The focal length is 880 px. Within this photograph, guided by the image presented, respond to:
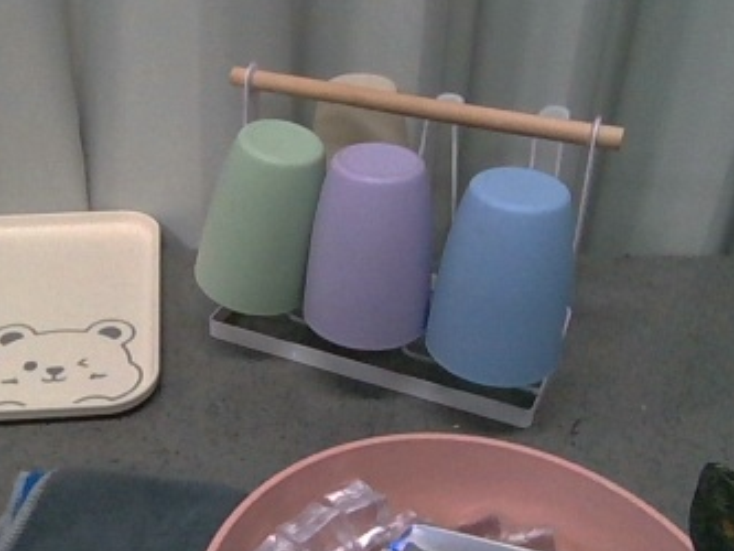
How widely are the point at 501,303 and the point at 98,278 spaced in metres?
0.340

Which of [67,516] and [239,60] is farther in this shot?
[239,60]

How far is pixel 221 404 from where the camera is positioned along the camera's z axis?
0.563 meters

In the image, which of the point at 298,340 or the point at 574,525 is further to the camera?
the point at 298,340

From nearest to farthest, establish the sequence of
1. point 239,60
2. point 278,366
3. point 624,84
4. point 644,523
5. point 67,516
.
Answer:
point 644,523 < point 67,516 < point 278,366 < point 239,60 < point 624,84

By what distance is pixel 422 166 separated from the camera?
508 millimetres

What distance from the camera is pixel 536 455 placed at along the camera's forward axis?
0.389m

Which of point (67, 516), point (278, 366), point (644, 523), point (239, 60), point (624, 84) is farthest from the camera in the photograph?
point (624, 84)

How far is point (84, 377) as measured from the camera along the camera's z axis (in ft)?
1.864

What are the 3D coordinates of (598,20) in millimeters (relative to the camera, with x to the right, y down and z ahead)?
(170, -190, 687)

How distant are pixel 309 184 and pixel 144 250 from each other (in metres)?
0.253

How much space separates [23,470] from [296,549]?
0.726 feet

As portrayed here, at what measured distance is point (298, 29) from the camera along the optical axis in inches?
27.33

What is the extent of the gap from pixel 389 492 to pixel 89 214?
462 millimetres

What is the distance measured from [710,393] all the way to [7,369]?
1.547 ft

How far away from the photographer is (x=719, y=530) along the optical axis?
10.1 cm

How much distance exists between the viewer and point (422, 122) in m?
0.597

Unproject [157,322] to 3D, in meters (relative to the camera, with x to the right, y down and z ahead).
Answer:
(-0.153, 0.035, 0.627)

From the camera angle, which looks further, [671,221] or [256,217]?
[671,221]

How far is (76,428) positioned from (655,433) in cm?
36.1

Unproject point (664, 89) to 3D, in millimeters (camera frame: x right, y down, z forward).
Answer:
(237, -151, 751)

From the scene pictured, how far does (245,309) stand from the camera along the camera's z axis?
1.839ft

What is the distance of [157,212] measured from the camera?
749mm
